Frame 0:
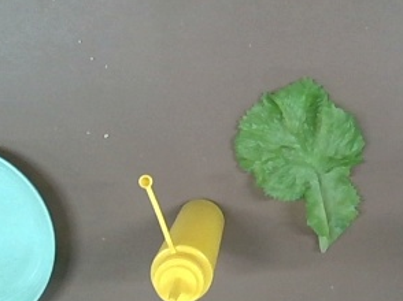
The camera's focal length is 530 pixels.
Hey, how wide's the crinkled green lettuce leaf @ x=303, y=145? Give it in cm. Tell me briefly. Approximately 14.7 centimetres.
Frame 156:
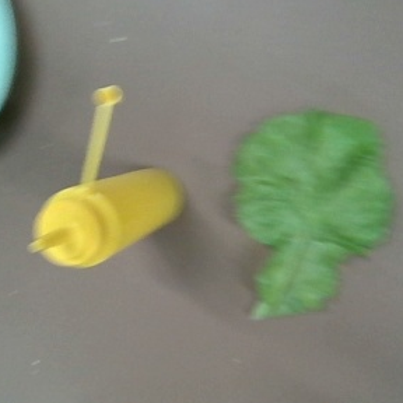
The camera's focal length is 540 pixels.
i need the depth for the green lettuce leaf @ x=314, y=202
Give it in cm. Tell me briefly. 40.9 centimetres.
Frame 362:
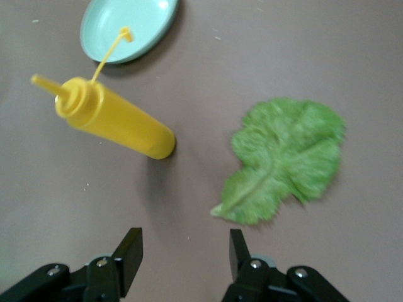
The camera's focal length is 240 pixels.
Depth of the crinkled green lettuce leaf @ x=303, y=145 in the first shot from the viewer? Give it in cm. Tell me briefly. 52.3 centimetres, roughly.
